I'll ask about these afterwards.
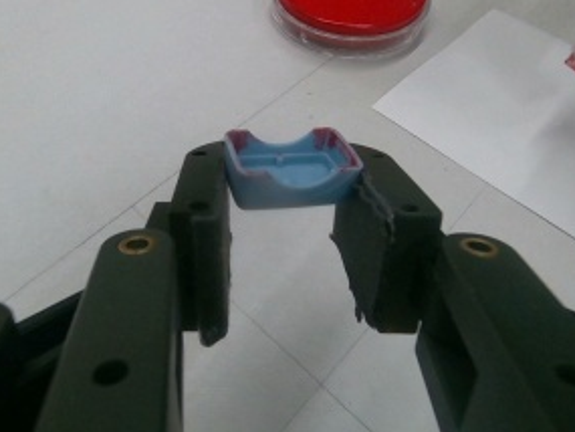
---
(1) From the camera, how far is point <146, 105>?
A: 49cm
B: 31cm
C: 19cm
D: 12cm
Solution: C
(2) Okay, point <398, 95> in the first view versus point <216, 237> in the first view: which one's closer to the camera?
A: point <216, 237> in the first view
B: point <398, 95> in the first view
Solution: A
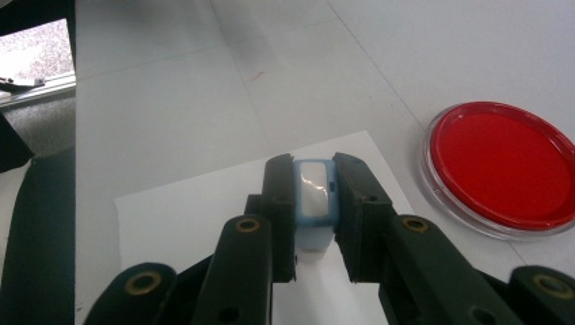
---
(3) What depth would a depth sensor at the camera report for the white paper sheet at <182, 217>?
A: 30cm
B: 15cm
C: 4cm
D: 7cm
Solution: B
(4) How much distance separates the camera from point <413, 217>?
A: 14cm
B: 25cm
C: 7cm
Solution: C
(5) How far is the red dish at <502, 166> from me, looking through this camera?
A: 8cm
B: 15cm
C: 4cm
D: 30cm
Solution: B
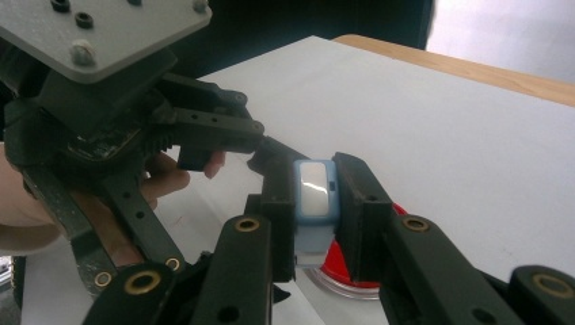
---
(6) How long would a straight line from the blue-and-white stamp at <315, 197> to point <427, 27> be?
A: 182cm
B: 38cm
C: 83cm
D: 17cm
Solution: A
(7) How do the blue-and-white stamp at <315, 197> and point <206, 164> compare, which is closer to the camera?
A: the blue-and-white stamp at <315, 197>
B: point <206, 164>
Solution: A
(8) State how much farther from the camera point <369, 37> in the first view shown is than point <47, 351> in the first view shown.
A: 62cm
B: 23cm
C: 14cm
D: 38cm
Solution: C
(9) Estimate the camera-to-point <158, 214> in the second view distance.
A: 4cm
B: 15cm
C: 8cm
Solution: B
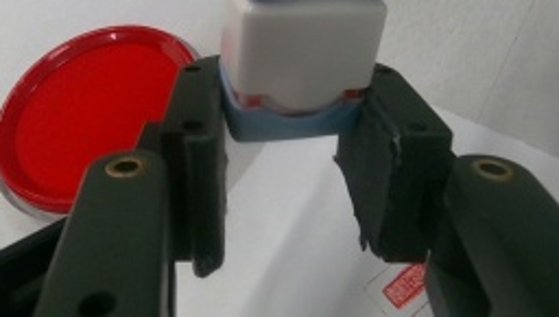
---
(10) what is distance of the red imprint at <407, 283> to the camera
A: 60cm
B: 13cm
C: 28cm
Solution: B
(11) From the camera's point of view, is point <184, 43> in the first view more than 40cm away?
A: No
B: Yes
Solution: A
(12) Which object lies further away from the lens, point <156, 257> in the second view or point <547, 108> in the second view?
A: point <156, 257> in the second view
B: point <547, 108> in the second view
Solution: B
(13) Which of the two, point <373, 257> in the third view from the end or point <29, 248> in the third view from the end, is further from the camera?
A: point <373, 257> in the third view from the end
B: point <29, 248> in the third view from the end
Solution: B
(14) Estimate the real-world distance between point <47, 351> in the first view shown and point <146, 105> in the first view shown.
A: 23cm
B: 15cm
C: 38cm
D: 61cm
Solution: B
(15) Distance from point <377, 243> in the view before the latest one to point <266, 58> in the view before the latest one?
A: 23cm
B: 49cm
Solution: B
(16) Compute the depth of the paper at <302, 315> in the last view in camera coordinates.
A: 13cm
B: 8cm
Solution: A
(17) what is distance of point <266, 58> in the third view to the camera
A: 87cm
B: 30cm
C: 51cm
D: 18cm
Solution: C
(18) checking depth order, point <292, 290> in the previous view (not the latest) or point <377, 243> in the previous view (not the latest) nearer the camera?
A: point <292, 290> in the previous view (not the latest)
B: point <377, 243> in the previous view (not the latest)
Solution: B
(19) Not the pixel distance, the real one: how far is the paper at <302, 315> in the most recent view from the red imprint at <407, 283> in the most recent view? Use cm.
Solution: 3cm
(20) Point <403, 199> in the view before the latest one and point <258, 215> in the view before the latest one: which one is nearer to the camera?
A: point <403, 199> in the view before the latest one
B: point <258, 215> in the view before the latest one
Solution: B
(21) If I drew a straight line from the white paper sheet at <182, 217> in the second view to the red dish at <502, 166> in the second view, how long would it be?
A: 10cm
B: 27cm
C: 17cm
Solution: C
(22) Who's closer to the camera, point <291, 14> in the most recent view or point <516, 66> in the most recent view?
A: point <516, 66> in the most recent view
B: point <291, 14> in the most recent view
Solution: B
